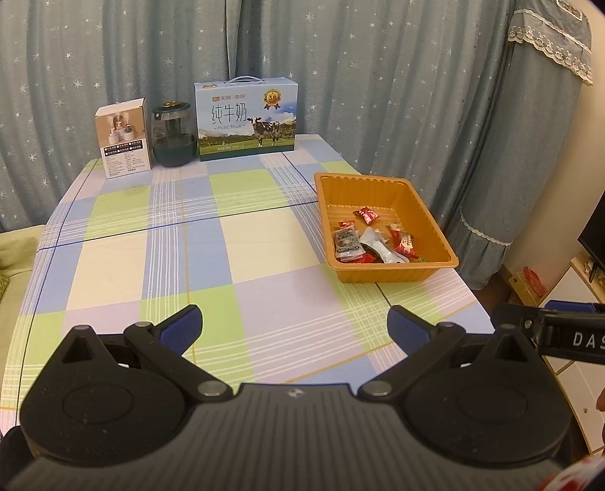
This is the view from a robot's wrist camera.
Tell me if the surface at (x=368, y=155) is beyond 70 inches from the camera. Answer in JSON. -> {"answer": false}
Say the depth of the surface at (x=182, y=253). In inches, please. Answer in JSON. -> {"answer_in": 18.1}
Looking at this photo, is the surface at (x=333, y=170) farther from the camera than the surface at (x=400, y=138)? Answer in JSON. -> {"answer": false}
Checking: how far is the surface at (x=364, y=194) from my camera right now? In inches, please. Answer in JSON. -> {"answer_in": 23.2}
